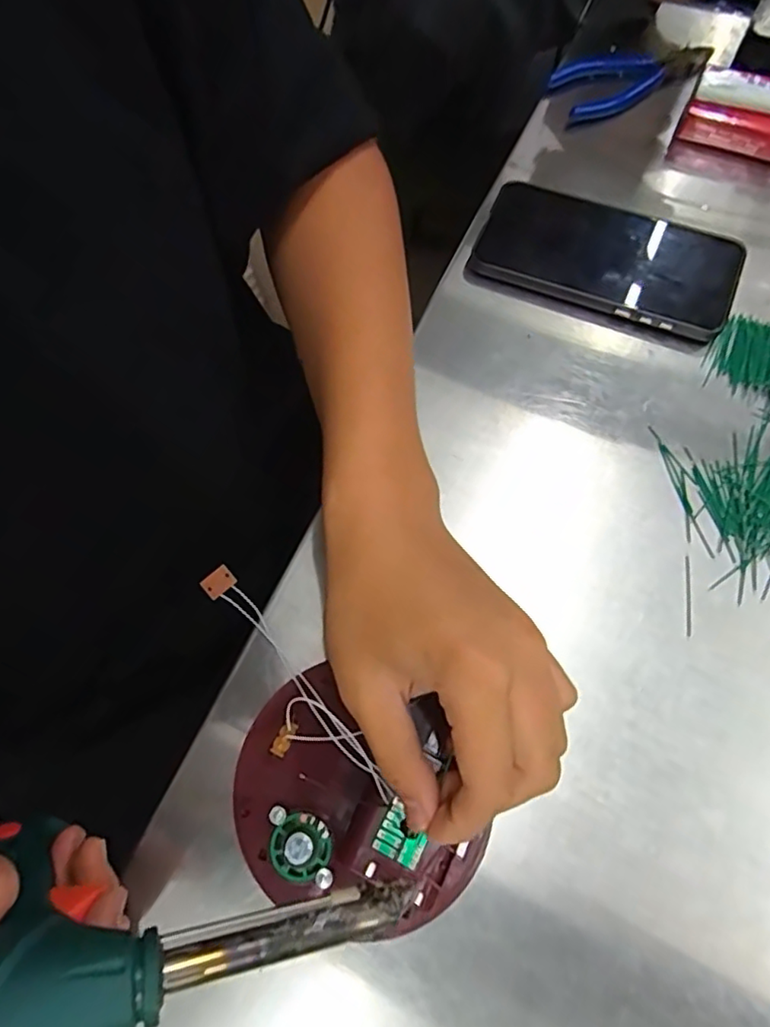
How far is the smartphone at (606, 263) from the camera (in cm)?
39.0
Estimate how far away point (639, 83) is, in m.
0.439
